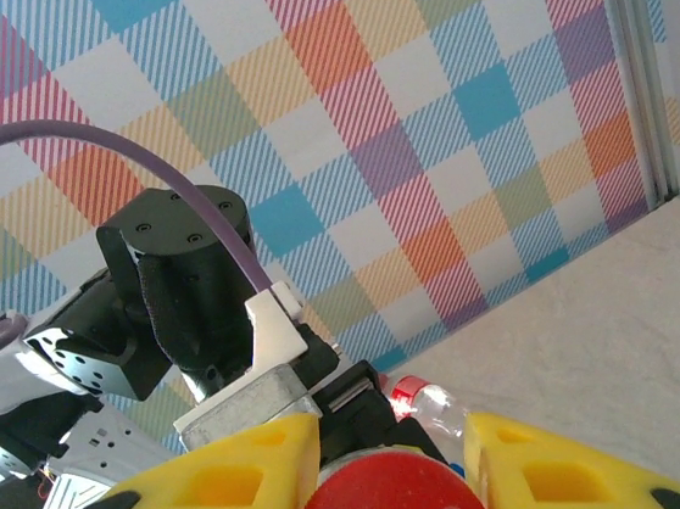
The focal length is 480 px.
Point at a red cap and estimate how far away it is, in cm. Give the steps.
Position in the image: (391, 499)
Opposite edges: (310, 500), (479, 500)
Apparent size = 479 − 310 = 169 px
True size ≈ 2.2 cm
Depth = focal length × true size / apparent size = 480 × 2.2 / 169 = 6.2 cm
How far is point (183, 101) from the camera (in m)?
0.606
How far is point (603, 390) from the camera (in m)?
0.588
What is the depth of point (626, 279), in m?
0.712
